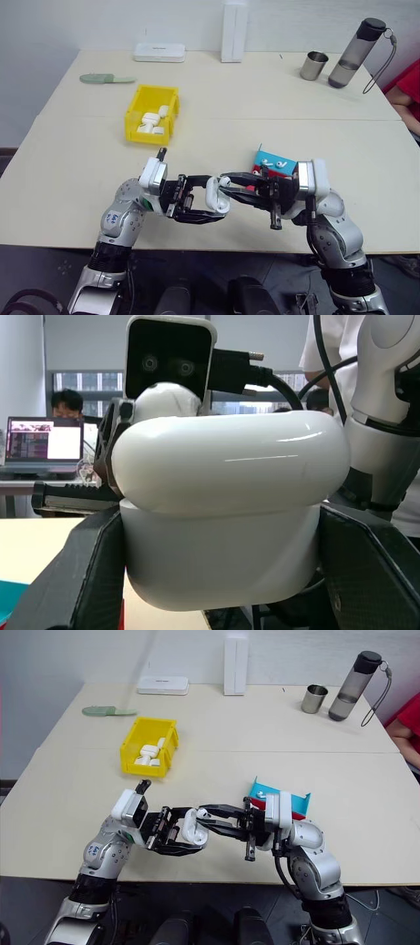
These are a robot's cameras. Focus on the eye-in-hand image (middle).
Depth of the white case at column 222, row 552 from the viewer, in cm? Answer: The depth is 8.8 cm.
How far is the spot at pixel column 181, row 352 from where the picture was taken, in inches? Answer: About 7.5 in.
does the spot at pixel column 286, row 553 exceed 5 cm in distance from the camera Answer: yep
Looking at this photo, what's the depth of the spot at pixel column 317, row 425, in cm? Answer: Around 8.2 cm.
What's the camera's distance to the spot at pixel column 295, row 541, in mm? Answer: About 91 mm.
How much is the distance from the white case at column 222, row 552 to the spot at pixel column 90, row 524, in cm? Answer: It's about 3.2 cm.
